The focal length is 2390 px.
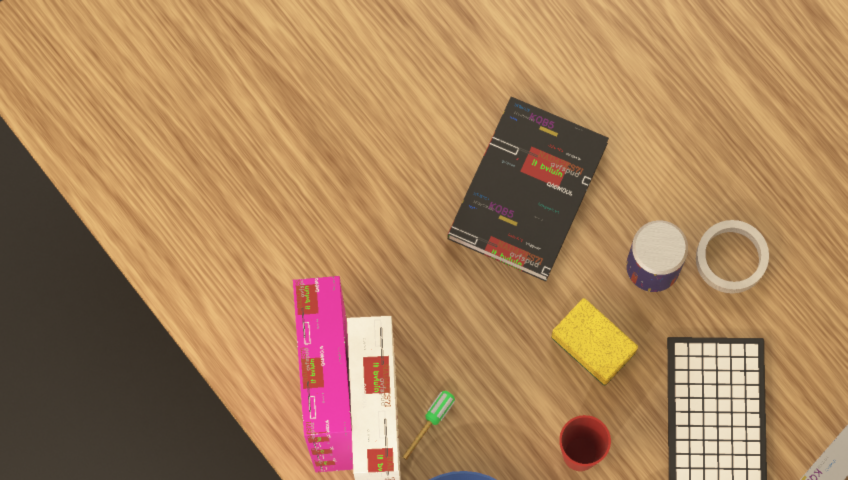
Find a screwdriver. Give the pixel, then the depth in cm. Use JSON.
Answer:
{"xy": [433, 417], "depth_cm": 319.6}

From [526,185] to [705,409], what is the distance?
389 mm

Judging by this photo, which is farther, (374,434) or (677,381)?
(677,381)

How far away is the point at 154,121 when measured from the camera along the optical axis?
10.903 ft

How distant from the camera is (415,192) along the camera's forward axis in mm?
3296

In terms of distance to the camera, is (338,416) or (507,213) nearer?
(338,416)

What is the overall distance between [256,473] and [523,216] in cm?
79.8

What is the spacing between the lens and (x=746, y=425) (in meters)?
3.200

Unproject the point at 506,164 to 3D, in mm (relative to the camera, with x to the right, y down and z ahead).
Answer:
(113, -103, 3278)

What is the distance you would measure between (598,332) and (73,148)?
0.769 meters

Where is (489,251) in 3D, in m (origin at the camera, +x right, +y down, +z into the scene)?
(0.089, 0.016, 3.247)

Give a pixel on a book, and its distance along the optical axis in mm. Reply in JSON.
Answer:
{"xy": [528, 188], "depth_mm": 3269}

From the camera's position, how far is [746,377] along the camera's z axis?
3.213m

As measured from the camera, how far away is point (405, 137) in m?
3.316

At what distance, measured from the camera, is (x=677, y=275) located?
321.7cm

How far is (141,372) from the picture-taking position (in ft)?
12.660

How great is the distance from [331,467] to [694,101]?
0.719 metres

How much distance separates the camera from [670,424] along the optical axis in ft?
10.500
